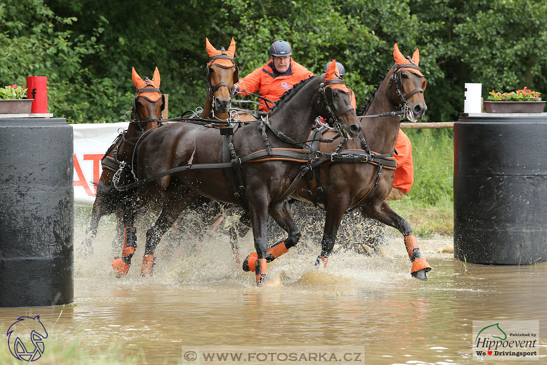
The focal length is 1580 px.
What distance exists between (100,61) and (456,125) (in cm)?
1625

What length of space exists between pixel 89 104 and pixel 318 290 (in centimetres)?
1580

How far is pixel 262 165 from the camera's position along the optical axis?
47.2 feet

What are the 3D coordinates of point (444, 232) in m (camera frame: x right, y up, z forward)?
(2.38, -0.70, 21.92)

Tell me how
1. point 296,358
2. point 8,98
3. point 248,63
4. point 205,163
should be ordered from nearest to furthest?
1. point 296,358
2. point 8,98
3. point 205,163
4. point 248,63

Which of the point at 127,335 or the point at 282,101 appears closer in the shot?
the point at 127,335

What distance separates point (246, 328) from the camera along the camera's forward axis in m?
10.7

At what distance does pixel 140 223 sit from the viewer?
708 inches

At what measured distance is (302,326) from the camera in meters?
10.8

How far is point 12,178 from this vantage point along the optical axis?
38.8ft

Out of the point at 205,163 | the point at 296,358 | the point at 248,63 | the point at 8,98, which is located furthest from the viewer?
the point at 248,63

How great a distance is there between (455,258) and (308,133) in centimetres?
407

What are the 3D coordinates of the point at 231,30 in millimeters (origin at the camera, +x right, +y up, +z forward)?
(-846, 3027, 31484)

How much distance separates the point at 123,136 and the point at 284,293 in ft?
14.2

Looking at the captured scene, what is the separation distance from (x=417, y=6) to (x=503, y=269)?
1895cm

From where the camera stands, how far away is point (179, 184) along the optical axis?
55.0ft

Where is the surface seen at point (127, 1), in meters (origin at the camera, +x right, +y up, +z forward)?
(-3.02, 3.75, 32.72)

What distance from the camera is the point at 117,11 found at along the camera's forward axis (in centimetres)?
3228

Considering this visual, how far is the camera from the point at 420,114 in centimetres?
1499

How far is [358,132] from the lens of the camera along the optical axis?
44.9ft

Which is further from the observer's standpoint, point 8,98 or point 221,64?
point 221,64

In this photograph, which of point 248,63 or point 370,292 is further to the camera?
point 248,63

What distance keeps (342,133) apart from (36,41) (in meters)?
15.1
